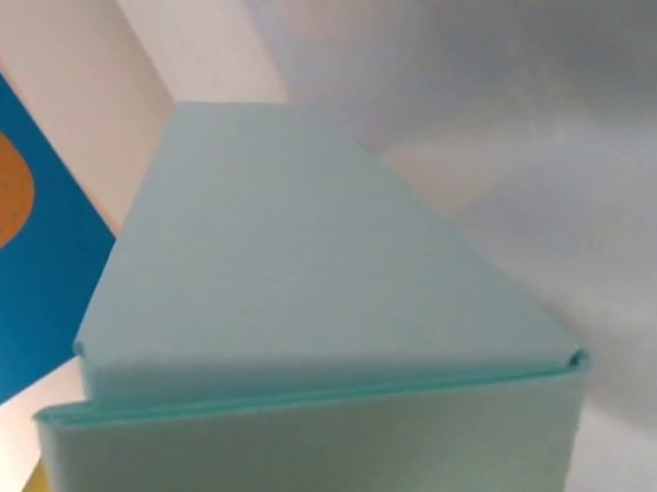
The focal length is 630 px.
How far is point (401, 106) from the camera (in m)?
0.22
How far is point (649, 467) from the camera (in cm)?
21.2
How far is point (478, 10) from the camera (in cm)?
15.1
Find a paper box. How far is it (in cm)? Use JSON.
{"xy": [308, 468], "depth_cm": 4.9}
